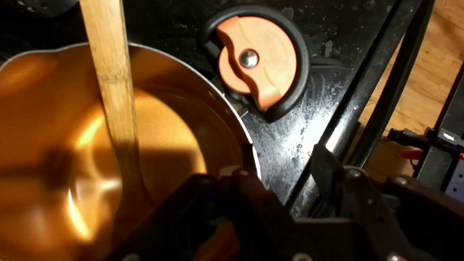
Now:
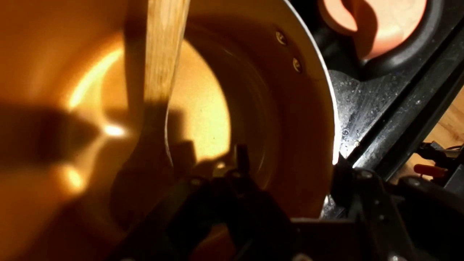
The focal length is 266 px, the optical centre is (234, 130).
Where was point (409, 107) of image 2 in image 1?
[349, 113]
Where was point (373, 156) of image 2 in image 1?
hidden
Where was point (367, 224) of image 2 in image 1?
on the gripper
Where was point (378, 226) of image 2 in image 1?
on the gripper
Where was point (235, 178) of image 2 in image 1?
on the gripper
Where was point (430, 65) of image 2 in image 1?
[362, 72]
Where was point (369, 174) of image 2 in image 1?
on the gripper
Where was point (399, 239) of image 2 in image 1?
on the gripper
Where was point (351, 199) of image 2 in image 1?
on the gripper
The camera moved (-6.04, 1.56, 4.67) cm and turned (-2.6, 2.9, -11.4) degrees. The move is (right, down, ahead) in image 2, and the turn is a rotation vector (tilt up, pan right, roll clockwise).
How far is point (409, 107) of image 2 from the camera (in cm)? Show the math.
Match in image 1: (349, 113)
Lens distortion: small
Without the rotation = (349, 113) rotated by (2.6, -2.9, 11.4) degrees = (336, 123)
Parallax in x = 336 - 409 = -73 px
Pixels from centre = 336 - 234 = 102 px
Depth = (focal length × move right - pixels from centre × move ahead) / parallax = (266 × (-6.04) - 102 × 4.67) / (-73) = (-1606.64 - 476.34) / (-73) = -2082.98 / (-73) = 28.5 cm
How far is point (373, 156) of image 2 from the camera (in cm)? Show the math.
Match in image 1: hidden, so can't triangulate
Depth by eye ≈ 28.8 cm
